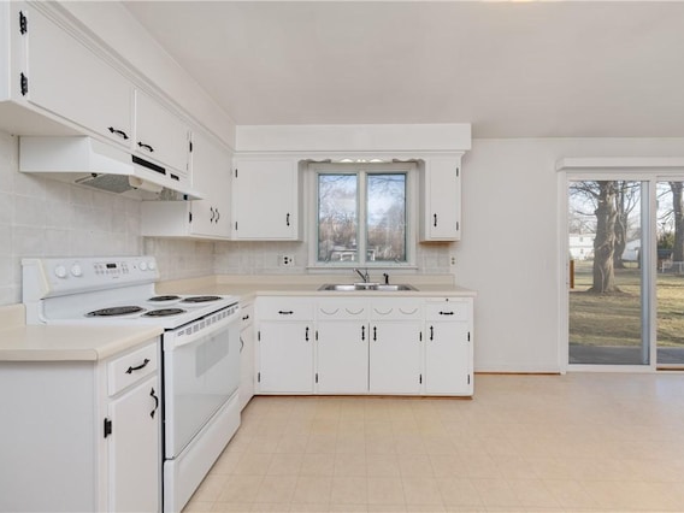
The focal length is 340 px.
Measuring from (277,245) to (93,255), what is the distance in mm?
1708

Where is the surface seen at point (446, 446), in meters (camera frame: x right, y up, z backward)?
(0.67, -1.21, -2.11)

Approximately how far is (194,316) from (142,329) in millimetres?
339

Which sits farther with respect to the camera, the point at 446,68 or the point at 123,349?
the point at 446,68

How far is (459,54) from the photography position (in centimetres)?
196

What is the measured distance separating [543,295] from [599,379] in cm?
92

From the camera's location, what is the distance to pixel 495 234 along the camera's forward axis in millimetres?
3420

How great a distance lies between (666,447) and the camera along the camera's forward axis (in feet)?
6.75

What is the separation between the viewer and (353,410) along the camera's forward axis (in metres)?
2.62

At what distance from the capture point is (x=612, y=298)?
133 inches

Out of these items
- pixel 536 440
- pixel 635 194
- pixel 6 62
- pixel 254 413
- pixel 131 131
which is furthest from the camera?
pixel 635 194

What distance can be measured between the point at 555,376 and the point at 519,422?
120 cm

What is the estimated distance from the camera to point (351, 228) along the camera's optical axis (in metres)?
3.53

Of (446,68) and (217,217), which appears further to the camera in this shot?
(217,217)

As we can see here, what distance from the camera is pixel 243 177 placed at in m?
3.20

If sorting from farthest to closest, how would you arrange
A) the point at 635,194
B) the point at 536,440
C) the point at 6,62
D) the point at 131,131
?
the point at 635,194 > the point at 536,440 > the point at 131,131 > the point at 6,62

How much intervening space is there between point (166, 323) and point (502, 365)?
3.16 meters

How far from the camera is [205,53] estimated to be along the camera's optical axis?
2020mm

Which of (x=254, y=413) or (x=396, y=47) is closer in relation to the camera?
(x=396, y=47)

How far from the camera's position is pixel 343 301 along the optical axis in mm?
2786

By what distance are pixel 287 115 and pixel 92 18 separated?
1.54 meters

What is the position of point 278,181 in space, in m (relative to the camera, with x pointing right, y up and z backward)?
(-0.58, 0.70, -3.17)

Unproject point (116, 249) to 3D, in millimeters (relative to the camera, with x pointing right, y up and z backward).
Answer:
(-1379, 40, -2115)
